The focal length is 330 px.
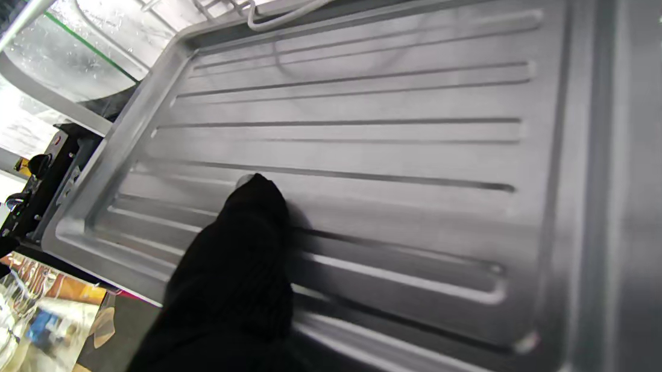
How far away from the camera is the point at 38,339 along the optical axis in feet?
4.765

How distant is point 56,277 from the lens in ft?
5.450

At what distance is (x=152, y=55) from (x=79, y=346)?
150.3 cm

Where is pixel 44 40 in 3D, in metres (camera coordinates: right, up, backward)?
(-0.267, 0.135, -0.298)

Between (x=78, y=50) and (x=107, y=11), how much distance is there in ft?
0.287

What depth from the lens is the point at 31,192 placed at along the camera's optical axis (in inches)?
15.77

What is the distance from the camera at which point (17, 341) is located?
156.2 centimetres

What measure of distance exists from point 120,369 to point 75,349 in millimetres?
746

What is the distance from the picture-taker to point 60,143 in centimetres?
42.8

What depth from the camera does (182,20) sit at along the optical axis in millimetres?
235

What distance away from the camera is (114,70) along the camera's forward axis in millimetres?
316

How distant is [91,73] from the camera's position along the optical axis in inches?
13.04

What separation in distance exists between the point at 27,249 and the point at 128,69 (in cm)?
21.9

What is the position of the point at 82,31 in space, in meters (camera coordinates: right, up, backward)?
(-0.210, 0.130, -0.272)

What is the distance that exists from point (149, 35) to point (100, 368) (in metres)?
0.892

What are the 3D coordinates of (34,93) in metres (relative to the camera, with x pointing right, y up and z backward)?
(-0.155, 0.048, -0.166)

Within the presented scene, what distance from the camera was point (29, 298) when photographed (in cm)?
173.0
